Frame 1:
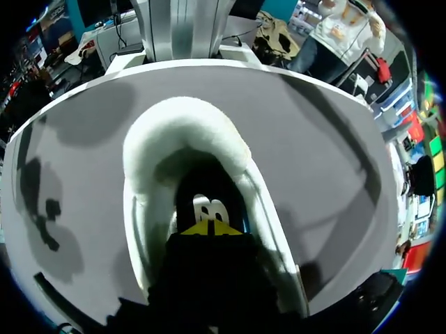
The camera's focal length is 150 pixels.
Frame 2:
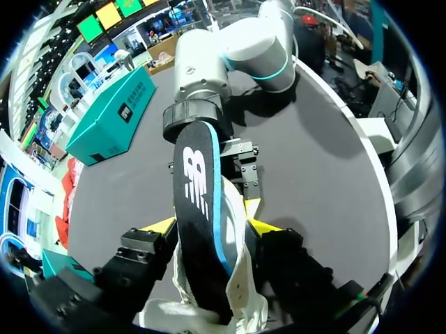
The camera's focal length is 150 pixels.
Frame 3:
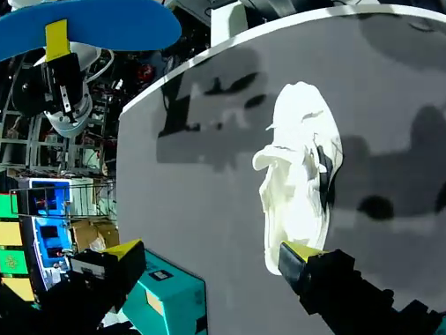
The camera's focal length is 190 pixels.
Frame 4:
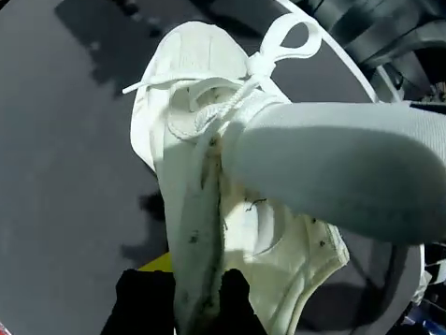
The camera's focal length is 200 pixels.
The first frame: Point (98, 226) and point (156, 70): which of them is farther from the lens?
Point (156, 70).
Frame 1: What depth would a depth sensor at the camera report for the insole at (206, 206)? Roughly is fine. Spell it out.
Eleven centimetres.
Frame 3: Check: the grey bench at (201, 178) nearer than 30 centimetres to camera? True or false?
False.
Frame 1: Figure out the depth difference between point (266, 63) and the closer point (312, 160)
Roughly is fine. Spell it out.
One hundred eighteen centimetres.
